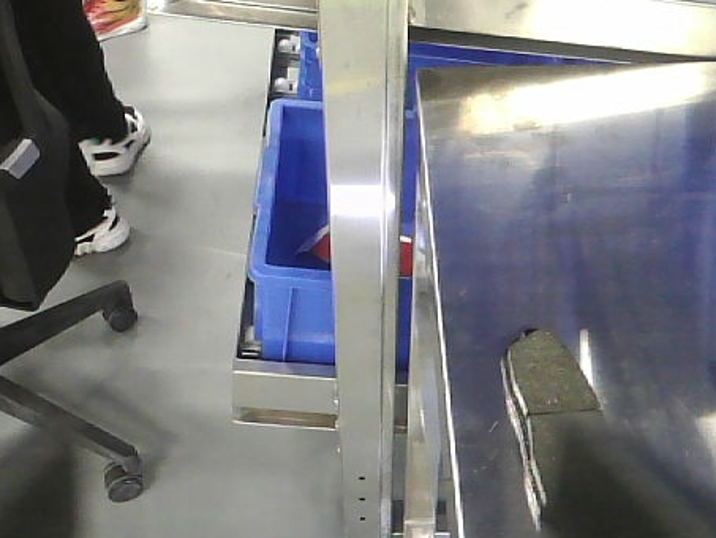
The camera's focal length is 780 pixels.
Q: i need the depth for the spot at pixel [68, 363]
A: 1293 mm
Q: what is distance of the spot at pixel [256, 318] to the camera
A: 910 mm
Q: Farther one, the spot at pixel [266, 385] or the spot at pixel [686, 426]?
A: the spot at pixel [266, 385]
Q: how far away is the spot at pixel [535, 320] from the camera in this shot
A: 396 mm
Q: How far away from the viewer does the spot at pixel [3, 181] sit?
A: 810 mm
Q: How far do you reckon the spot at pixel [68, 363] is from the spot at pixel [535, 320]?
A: 1073 mm
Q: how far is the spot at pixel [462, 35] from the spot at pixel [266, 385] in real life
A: 500 mm
